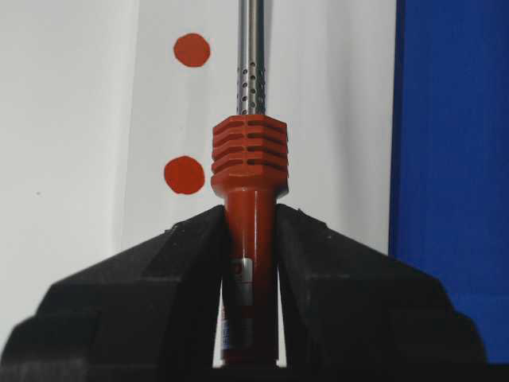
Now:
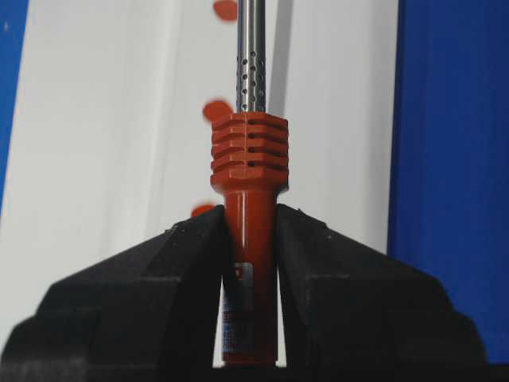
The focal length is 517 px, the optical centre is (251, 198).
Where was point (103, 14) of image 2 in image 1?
out of view
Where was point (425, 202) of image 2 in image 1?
[432, 149]
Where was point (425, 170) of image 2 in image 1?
[431, 113]
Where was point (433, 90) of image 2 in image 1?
[438, 21]
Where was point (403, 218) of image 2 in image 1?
[407, 167]
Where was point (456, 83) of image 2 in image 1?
[465, 13]
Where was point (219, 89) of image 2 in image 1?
[192, 24]
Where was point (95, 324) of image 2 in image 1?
on the gripper
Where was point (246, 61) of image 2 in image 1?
moved
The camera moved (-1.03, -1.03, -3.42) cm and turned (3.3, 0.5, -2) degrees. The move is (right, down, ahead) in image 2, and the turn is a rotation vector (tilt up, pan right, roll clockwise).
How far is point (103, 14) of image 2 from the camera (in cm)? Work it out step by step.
In image 1: out of view, so can't triangulate
Depth by eye ~ 30.6 cm
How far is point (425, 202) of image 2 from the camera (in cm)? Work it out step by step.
In image 1: (432, 149)
Lens distortion: small
With the camera's turn undone = (432, 149) rotated by (-3.3, -0.5, 2) degrees = (427, 185)
Disparity in y = 185 - 202 = -17 px
Pixels from centre = 185 - 198 = -13 px
Depth = (focal length * move down - pixels from centre * move ahead) / disparity = (517 * (-1.03) - (-13) * (-3.42)) / (-17) = (-532.51 - 44.46) / (-17) = -576.97 / (-17) = 33.9 cm
